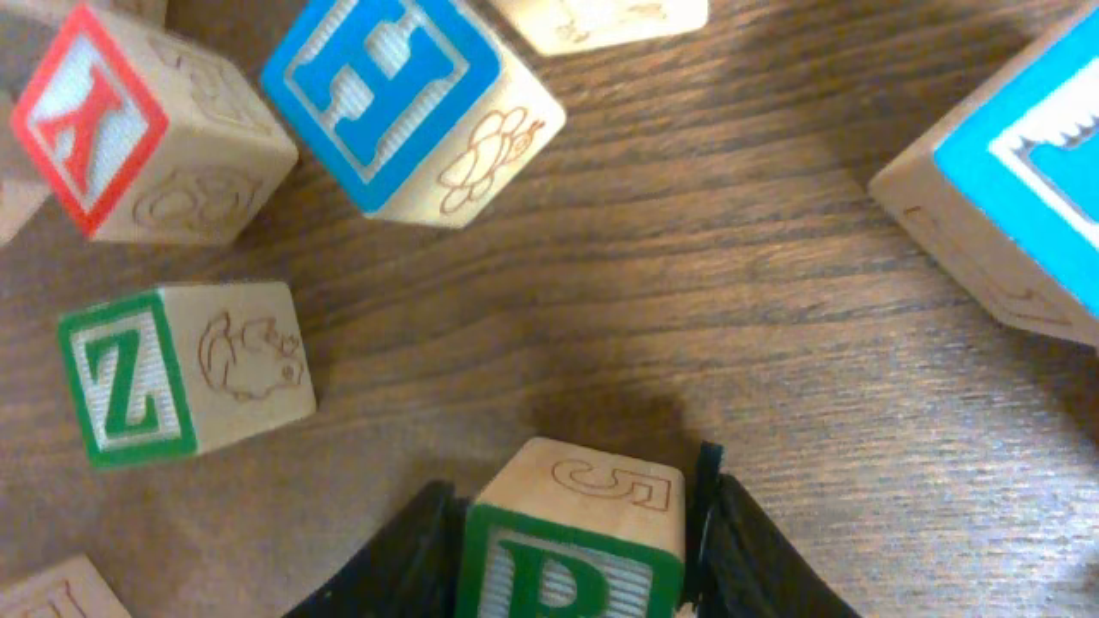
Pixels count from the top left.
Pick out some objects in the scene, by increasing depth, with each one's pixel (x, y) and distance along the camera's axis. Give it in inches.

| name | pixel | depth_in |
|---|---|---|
| blue wooden letter block | [1003, 191] | 2.3 |
| blue wooden letter block | [373, 88] | 3.2 |

